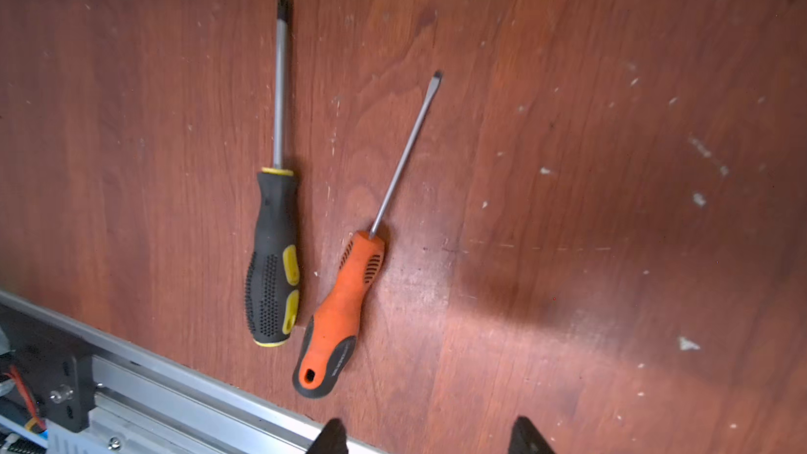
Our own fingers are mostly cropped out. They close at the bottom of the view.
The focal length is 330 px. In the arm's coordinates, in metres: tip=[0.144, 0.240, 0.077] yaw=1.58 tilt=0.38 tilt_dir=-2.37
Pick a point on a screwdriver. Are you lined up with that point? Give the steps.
Screwdriver: pixel (330, 336)
Where the gripper would land: (465, 332)
Gap right in the picture: about -0.060 m
Gap up in the picture: about 0.001 m
Picture right, in the arm's axes = (cos(yaw), sin(yaw)) = (cos(1.58), sin(1.58)) = (-0.009, 1.000)
Picture up, in the arm's axes = (-sin(yaw), cos(yaw)) = (-1.000, -0.009)
Move = gap right * picture right + gap up * picture up = -0.060 * (-0.009, 1.000) + 0.001 * (-1.000, -0.009) = (0.000, -0.060) m
Target = tip + move = (0.144, 0.240) + (0.000, -0.060) = (0.144, 0.180) m
Length of the move = sqrt(0.000^2 + (-0.060)^2) = 0.060 m
Lined up (within 0.02 m)? 0.060 >= 0.02, so no
